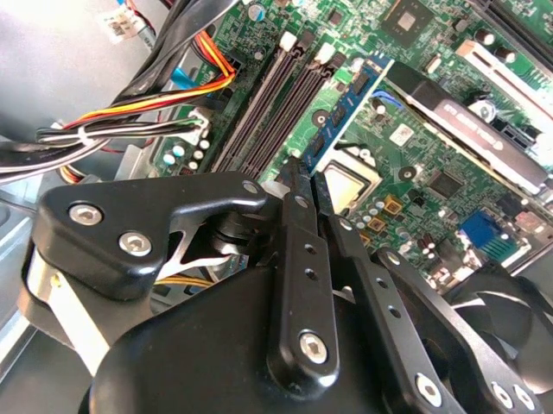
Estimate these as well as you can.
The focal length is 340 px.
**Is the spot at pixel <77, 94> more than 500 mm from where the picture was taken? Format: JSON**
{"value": false}

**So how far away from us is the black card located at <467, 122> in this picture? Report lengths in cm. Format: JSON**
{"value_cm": 14.9}

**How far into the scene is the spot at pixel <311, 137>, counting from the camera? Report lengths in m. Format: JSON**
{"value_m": 0.229}

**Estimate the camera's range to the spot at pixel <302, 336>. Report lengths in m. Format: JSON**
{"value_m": 0.067}

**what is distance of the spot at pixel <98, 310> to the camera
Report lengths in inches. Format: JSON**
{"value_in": 2.7}

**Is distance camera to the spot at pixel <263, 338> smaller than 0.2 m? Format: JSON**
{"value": true}

